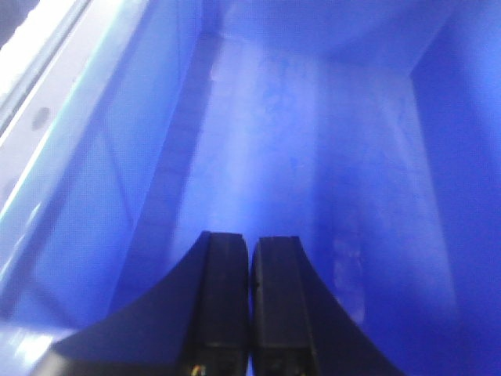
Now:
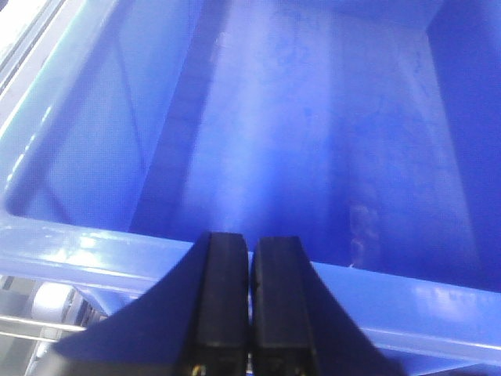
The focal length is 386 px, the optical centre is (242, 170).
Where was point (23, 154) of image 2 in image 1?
[8, 256]
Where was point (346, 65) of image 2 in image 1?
[332, 112]
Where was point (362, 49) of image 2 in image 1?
[347, 96]
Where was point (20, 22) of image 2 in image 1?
[14, 72]
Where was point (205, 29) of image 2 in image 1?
[195, 77]
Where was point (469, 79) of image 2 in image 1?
[449, 130]
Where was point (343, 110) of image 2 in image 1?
[328, 158]
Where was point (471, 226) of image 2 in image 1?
[452, 278]
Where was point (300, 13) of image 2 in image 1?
[287, 60]
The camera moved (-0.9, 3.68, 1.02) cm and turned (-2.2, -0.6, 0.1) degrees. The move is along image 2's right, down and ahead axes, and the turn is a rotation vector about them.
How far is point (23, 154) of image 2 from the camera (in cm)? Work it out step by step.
In image 1: (8, 256)
Lens distortion: small
Corrected for the turn = (8, 256) rotated by (2.2, 0.6, -0.1) degrees = (15, 240)
Shift in y = 240 − 154 = 86 px
Pixels from centre = 240 − 170 = 70 px
Depth = (focal length × move down − pixels from centre × move ahead) ÷ shift = (386 × 3.68 − 70 × 1.02) ÷ 86 = (1420.48 − 71.4) ÷ 86 = 1349.08 ÷ 86 = 15.7 cm
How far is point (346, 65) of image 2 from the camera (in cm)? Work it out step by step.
In image 1: (332, 112)
Lens distortion: small
Corrected for the turn = (332, 112) rotated by (2.2, 0.6, -0.1) degrees = (337, 96)
Shift in y = 96 − 65 = 31 px
Pixels from centre = 96 − 170 = -74 px
Depth = (focal length × move down − pixels from centre × move ahead) ÷ shift = (386 × 3.68 − (-74) × 1.02) ÷ 31 = (1420.48 − (-75.48)) ÷ 31 = 1495.96 ÷ 31 = 48.3 cm
